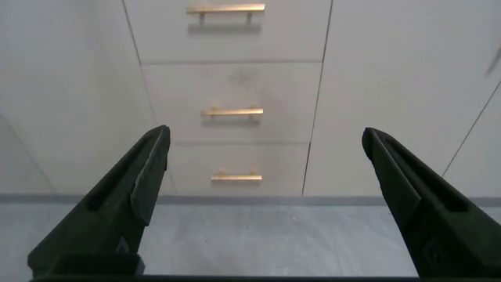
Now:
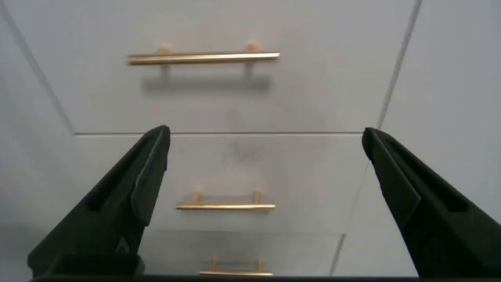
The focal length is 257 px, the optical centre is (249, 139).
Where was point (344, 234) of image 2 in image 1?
[310, 143]
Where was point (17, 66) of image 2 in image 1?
[119, 14]
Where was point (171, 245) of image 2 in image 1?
[191, 159]
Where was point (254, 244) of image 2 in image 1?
[249, 155]
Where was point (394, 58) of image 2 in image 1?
[325, 11]
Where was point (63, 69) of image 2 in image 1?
[145, 16]
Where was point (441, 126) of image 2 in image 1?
[358, 56]
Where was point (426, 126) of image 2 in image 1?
[350, 56]
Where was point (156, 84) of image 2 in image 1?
[196, 26]
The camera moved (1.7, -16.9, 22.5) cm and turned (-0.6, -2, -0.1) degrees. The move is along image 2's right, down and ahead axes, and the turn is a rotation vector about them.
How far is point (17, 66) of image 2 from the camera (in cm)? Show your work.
Same point in image 1: (119, 14)
Lens distortion: small
With the camera's turn undone = (119, 14) rotated by (0.6, 2, 0.1) degrees = (130, 13)
Shift in x = 130 - 17 = 113 px
Pixels from centre = 130 - 249 = -119 px
Depth = (focal length · move right - pixels from centre · move ahead) / shift = (257 · 1.7 - (-119) · 22.5) / 113 = (436.9 - (-2677.5)) / 113 = 3114.4 / 113 = 27.6 cm
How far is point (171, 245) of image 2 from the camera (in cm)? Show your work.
Same point in image 1: (191, 159)
Lens distortion: small
With the camera's turn undone = (191, 159) rotated by (0.6, 2, 0.1) degrees = (200, 156)
Shift in y = 156 - 245 = -89 px
Pixels from centre = 156 - 139 = 17 px
Depth = (focal length · move down - pixels from centre · move ahead) / shift = (257 · (-16.9) - 17 · 22.5) / (-89) = (-4343.3 - 382.5) / (-89) = -4725.8 / (-89) = 53.1 cm
